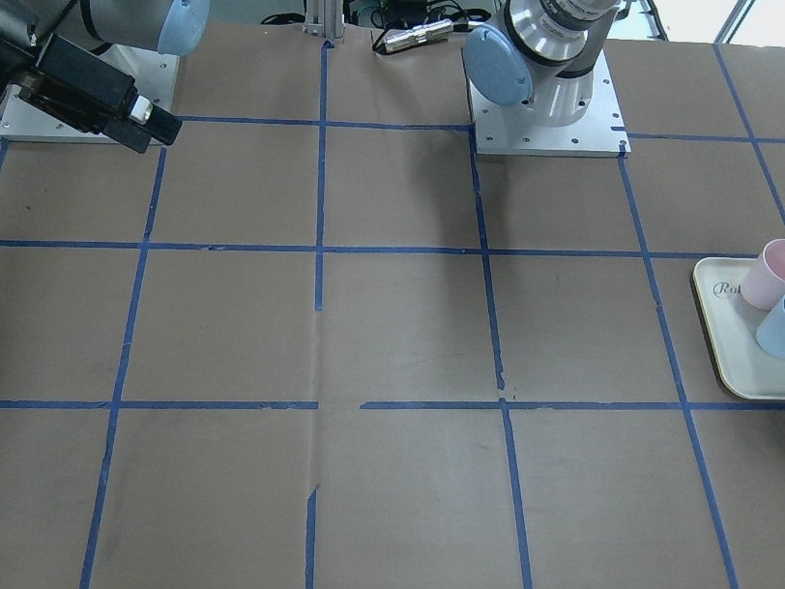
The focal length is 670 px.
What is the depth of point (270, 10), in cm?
223.7
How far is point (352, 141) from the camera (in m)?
1.079
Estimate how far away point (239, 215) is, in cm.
99.3
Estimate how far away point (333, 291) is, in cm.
93.8
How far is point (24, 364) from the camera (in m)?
0.863
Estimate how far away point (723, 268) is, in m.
0.983
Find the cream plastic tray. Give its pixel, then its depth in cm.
(728, 328), 93.6 cm
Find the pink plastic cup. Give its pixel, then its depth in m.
(783, 265), 0.934 m
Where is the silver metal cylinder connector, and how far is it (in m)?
(436, 31), 1.196 m
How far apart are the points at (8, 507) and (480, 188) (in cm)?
76.6
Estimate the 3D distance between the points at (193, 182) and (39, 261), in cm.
24.6
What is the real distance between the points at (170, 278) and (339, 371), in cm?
27.6
